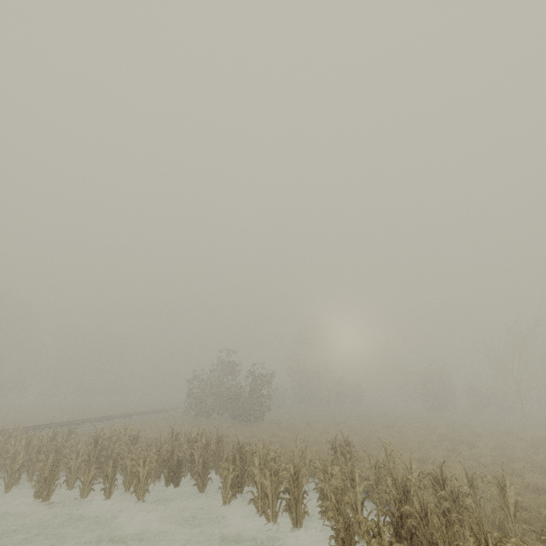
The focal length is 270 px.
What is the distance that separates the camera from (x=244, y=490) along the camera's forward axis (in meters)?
10.9

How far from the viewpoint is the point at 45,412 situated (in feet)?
113

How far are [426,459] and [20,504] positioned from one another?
17486 mm

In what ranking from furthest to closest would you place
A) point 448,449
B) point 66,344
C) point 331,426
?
point 66,344 > point 331,426 > point 448,449

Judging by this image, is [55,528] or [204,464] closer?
[55,528]

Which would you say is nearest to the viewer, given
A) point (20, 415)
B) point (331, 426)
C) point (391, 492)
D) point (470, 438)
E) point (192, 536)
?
point (391, 492)

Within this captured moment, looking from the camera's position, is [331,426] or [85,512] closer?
[85,512]

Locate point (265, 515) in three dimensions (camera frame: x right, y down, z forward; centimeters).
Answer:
(-21, 711, 800)

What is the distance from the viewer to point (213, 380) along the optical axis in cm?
2806

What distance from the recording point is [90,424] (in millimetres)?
23375

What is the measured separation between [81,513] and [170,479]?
2.94 metres

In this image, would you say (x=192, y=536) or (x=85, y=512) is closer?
(x=192, y=536)

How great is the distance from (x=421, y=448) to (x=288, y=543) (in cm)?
1227

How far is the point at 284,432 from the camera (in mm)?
19938

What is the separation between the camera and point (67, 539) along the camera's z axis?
7.69m

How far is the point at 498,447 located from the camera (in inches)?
601

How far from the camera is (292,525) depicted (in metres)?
7.72

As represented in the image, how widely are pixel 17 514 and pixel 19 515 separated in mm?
111

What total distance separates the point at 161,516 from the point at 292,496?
4.58 m
